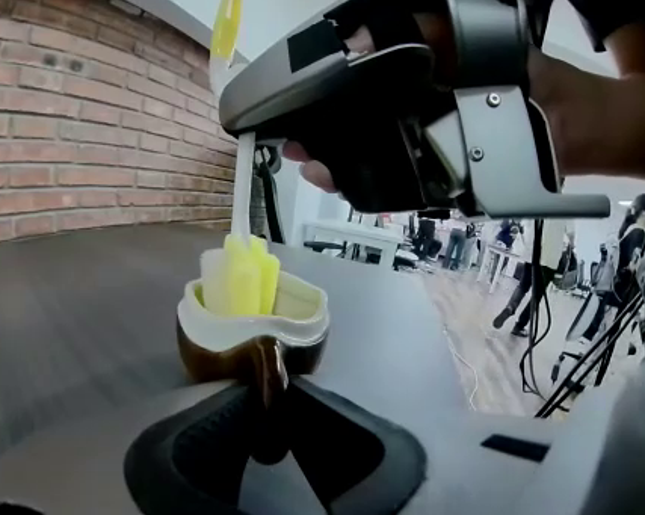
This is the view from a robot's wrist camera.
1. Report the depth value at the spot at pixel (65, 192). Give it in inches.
I'd say 12.8 inches.
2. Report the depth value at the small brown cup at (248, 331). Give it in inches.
I'd say 3.6 inches.
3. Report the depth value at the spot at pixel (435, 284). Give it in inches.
I'd say 129.9 inches.
